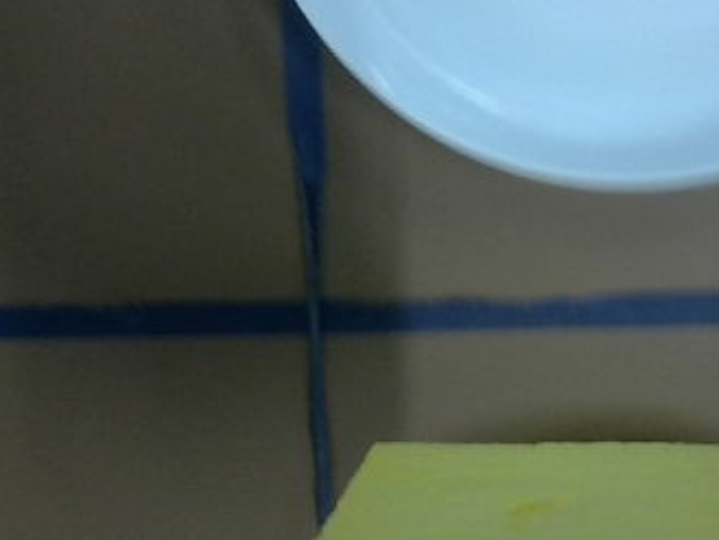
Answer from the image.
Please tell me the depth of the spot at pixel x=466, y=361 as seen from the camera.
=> About 283 millimetres.
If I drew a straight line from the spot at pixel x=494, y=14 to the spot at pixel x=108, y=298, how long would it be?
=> About 133 millimetres.
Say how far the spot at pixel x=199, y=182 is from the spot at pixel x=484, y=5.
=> About 90 millimetres.
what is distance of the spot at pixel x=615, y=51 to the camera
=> About 255 millimetres.
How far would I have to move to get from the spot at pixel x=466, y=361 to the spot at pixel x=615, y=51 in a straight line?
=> About 94 millimetres.
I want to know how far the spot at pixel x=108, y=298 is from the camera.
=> About 293 millimetres.
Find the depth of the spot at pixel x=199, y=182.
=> About 282 millimetres.
